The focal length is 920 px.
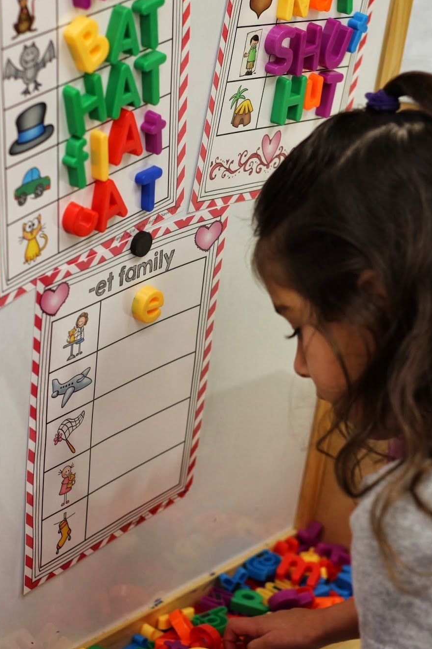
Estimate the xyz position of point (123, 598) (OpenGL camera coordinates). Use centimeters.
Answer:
(-11, -32, -108)

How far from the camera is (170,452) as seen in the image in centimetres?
104

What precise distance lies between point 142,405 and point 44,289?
227mm

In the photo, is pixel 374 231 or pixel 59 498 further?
pixel 59 498

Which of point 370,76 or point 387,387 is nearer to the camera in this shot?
point 387,387

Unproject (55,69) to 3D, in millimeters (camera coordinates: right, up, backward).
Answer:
(-120, 192, -690)

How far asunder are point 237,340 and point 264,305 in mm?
51

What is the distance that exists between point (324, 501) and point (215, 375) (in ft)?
1.22

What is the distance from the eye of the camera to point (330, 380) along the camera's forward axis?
0.73 metres

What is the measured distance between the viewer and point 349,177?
0.67 metres

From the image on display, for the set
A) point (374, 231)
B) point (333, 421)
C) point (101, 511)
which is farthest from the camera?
point (333, 421)

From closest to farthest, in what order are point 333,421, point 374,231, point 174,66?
point 374,231
point 174,66
point 333,421

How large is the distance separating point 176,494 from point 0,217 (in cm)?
48

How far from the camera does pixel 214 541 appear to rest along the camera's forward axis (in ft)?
3.90

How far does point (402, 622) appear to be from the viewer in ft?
2.22

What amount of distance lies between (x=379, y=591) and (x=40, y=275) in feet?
1.21

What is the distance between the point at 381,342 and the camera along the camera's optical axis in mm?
686

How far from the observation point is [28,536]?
906 mm

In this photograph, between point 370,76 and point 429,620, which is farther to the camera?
point 370,76

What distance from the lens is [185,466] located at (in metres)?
1.07

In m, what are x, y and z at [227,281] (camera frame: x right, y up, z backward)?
(0.01, 0.05, -1.00)

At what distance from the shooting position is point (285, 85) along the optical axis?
0.90m

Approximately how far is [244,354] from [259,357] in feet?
0.10
